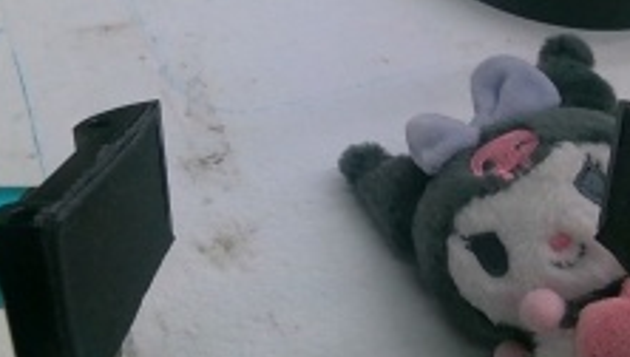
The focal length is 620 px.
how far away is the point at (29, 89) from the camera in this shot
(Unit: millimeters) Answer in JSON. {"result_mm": 245}
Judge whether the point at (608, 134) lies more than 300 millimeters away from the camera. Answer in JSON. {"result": false}
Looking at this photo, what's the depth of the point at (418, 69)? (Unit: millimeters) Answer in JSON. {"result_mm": 268}
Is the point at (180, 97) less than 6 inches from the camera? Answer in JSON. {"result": false}
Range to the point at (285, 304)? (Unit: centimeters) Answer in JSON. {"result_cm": 18.3}
